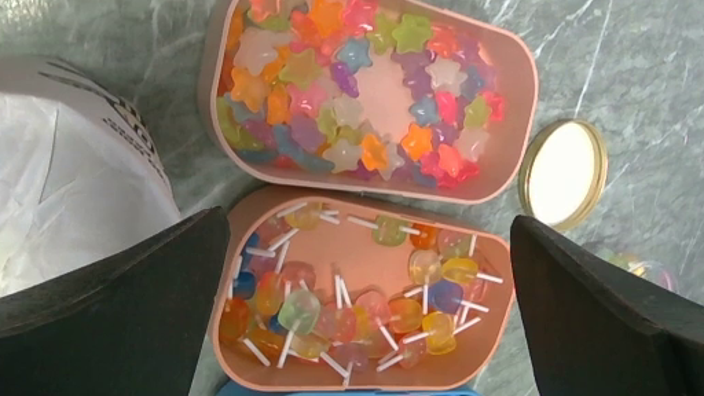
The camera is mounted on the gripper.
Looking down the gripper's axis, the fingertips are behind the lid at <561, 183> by 17.1 cm.
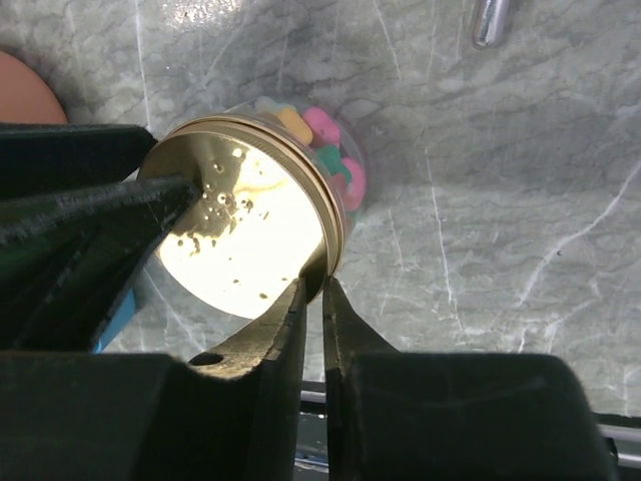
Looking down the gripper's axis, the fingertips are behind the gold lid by 1.3 cm.
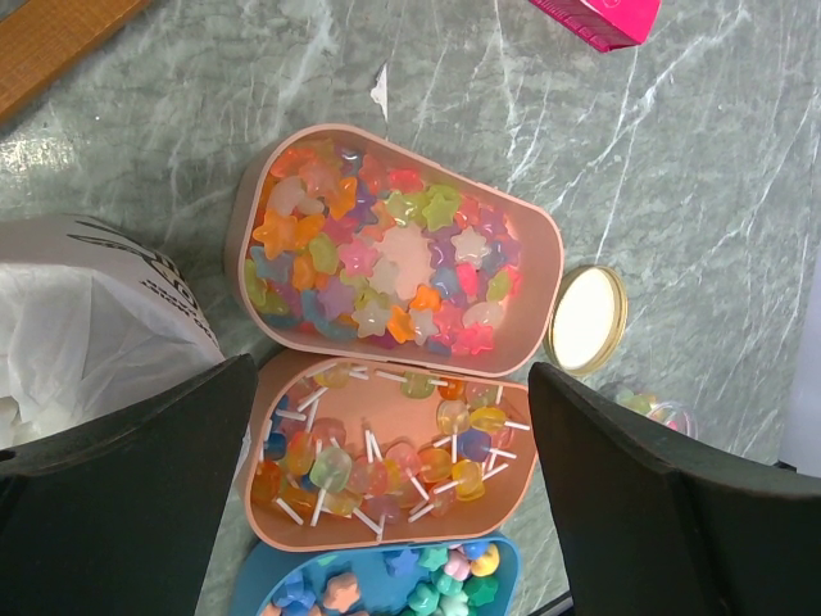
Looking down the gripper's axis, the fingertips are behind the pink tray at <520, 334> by 11.1 cm.
